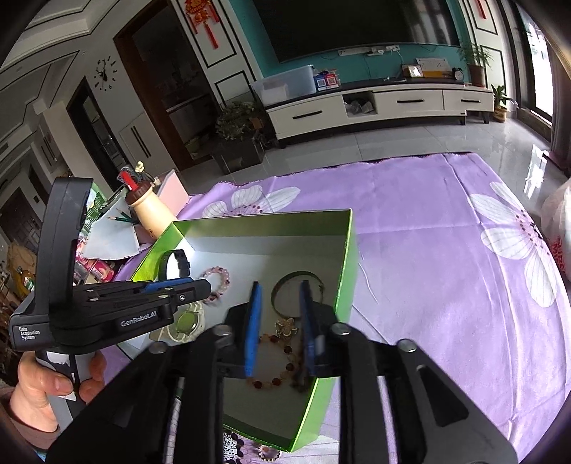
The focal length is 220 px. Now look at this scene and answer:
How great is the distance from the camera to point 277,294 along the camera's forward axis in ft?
0.810

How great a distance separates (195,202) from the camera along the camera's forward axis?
1.669 ft

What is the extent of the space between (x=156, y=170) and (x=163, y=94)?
147.1 centimetres

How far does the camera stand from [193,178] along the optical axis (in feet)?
6.990

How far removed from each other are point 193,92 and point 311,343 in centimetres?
416.3

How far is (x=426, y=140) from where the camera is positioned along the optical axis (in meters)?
1.198

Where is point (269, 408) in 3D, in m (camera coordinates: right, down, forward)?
(-0.011, 0.160, 0.152)

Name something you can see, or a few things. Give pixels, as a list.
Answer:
- brown bead bracelet (275, 361)
- bangle (296, 289)

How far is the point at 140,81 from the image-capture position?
1726mm

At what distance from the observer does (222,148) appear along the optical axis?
1677mm

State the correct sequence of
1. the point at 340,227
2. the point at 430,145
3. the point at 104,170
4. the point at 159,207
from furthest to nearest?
the point at 104,170, the point at 430,145, the point at 159,207, the point at 340,227

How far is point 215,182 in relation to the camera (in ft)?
5.883

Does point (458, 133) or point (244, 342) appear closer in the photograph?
point (244, 342)

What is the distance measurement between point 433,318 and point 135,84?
297.7 centimetres

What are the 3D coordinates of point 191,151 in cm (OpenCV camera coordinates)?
(-127.3, -114.0, 276.0)

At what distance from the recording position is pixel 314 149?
1.590m

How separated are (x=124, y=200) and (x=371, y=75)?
6.431ft

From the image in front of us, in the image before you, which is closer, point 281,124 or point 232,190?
point 232,190
